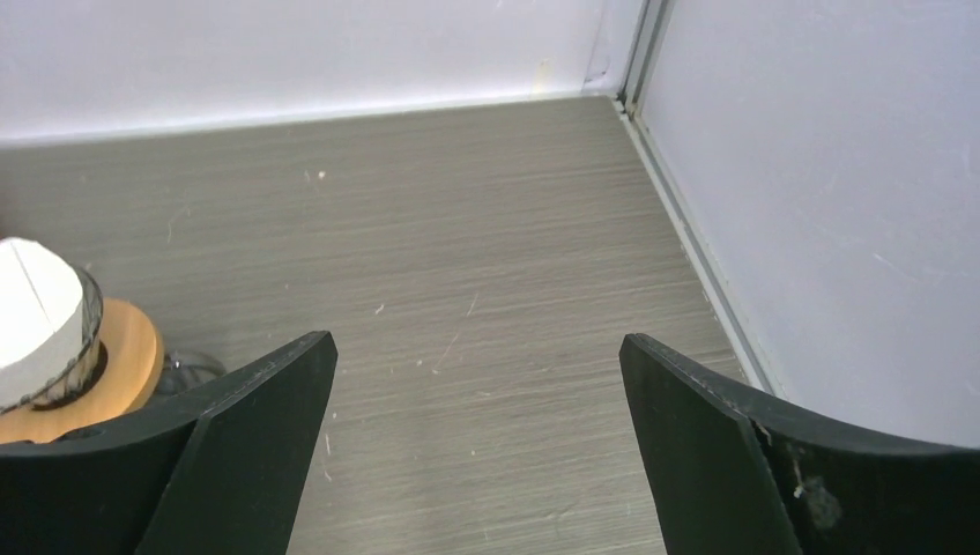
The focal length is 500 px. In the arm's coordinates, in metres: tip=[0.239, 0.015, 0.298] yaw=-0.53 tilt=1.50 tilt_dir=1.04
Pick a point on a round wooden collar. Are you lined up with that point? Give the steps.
Round wooden collar: pixel (120, 392)
Where the gripper would land if it went straight down: (477, 525)
Error right in the picture ≈ -0.238 m
Error up in the picture ≈ 0.060 m
Picture right, in the arm's axes = (cos(yaw), sin(yaw)) = (cos(-0.53), sin(-0.53)) = (0.863, -0.506)
Picture up, in the arm's axes = (-sin(yaw), cos(yaw)) = (0.506, 0.863)
Move = error right × picture right + error up × picture up = -0.238 × (0.863, -0.506) + 0.060 × (0.506, 0.863) = (-0.175, 0.172) m
Target = tip + move = (0.239, 0.015) + (-0.175, 0.172) = (0.064, 0.187) m
Distance to move = √((-0.175)² + 0.172²) = 0.245 m
Lined up (within 0.02 m)? 0.245 ≥ 0.02, so no
